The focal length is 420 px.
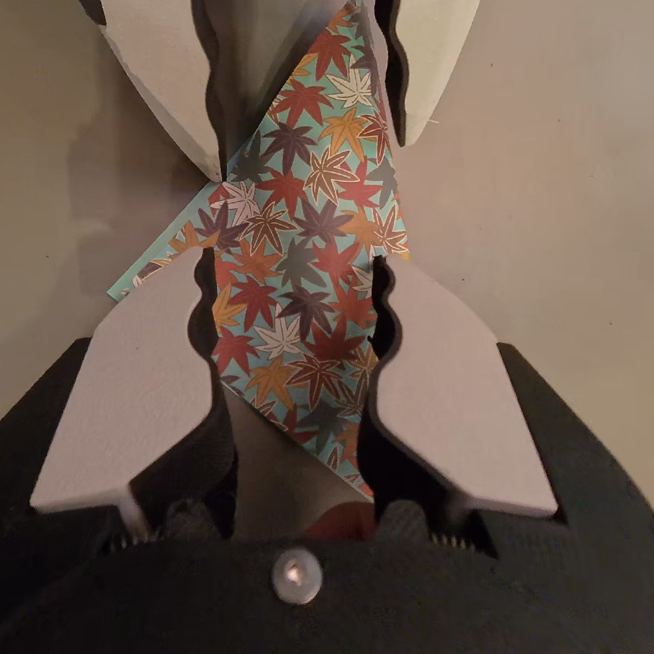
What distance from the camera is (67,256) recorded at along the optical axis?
0.426 ft

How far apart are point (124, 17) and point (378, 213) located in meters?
0.092

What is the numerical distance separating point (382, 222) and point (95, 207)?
99mm

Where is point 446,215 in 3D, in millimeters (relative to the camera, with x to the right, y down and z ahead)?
(46, -45, 165)

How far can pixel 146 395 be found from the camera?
0.075 meters

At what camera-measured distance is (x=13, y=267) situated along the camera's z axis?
0.126 meters

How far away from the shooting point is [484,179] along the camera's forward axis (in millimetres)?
170

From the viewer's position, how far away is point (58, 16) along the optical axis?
0.429 feet

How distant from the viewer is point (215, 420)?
0.239ft

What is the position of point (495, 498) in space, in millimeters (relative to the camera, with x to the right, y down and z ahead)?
(24, 25, 67)

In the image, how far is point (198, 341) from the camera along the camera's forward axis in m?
0.095

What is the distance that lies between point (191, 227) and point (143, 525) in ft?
0.331

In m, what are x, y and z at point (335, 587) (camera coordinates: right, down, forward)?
(0.001, 0.030, 0.052)

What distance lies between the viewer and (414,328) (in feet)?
0.314

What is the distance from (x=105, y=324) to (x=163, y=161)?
76mm

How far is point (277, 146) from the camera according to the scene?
136 millimetres

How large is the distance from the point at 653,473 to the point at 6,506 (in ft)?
0.700

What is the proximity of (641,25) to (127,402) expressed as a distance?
0.266m
